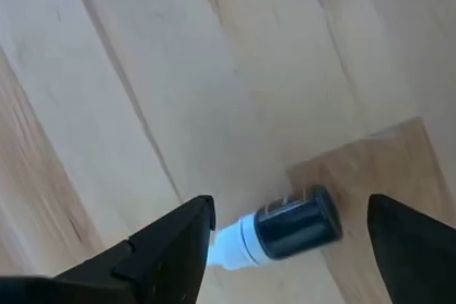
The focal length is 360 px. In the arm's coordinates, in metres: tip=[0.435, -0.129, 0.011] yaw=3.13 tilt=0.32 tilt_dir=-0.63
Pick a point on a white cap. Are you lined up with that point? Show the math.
White cap: pixel (233, 246)
Spot straight below the gripper: (294, 207)
Gap right in the image ≈ -0.022 m
Gap up in the image ≈ -0.016 m
Image right, in the arm's axes = (cos(yaw), sin(yaw)) = (cos(3.13), sin(3.13)) = (-1.000, 0.012)
Image up, in the arm's axes = (-sin(yaw), cos(yaw)) = (-0.012, -1.000)
Move = gap right · image right + gap up · image up = -0.022 · (-1.000, 0.012) + (-0.016) · (-0.012, -1.000) = (0.022, 0.016) m
Goal = tip + move = (0.435, -0.129) + (0.022, 0.016) = (0.457, -0.113) m
Length of the move = √(0.022² + 0.016²) = 0.027 m
Lined up (within 0.02 m)? 0.027 ≥ 0.02, so no
